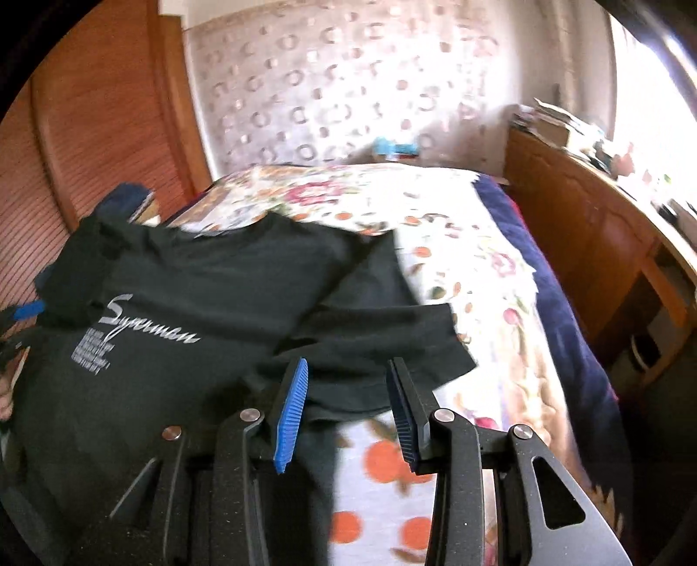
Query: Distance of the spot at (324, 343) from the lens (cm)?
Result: around 18.7 centimeters
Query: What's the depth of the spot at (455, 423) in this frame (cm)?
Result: around 6.8 centimeters
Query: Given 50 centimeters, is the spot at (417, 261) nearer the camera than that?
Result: yes
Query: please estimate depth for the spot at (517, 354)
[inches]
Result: around 16.7 inches
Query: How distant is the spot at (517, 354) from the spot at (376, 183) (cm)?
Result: around 89.1 centimeters
